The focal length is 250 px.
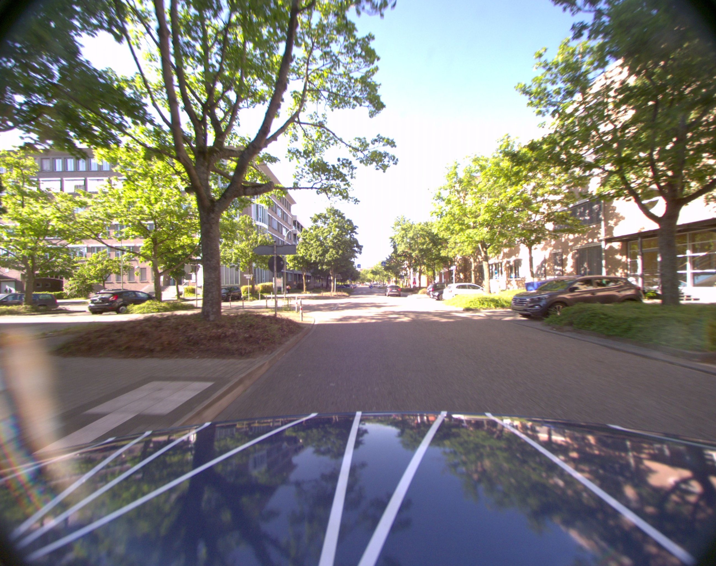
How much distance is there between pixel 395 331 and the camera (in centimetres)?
880

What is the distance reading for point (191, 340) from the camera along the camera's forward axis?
562cm

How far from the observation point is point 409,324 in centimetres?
1018

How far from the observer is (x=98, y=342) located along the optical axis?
5221 mm

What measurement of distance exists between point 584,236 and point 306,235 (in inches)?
1190

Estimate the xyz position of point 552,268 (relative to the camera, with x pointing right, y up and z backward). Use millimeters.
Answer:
(18466, 1659, -23993)

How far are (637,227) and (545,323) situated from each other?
1385 centimetres

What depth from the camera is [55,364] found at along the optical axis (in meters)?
4.73

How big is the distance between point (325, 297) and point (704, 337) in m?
28.4

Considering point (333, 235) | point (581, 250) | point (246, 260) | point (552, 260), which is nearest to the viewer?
point (581, 250)

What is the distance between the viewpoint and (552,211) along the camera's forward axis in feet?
70.5

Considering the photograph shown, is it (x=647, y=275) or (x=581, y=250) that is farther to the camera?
(x=581, y=250)

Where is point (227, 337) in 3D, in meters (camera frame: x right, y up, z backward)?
(-3.23, -1.25, -6.15)

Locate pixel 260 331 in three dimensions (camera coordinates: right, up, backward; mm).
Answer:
(-2691, -1236, -6812)

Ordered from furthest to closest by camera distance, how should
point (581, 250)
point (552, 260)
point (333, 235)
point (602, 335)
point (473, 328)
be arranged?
1. point (333, 235)
2. point (552, 260)
3. point (581, 250)
4. point (473, 328)
5. point (602, 335)

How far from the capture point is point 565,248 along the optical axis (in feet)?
73.7

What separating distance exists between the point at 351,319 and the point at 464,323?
15.8ft

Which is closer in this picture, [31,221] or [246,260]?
[31,221]

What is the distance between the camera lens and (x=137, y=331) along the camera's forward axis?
19.0 ft

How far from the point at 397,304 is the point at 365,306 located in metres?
3.06

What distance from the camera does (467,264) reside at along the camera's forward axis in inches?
1701

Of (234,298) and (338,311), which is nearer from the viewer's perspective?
(338,311)

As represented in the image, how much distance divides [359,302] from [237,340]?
16497mm
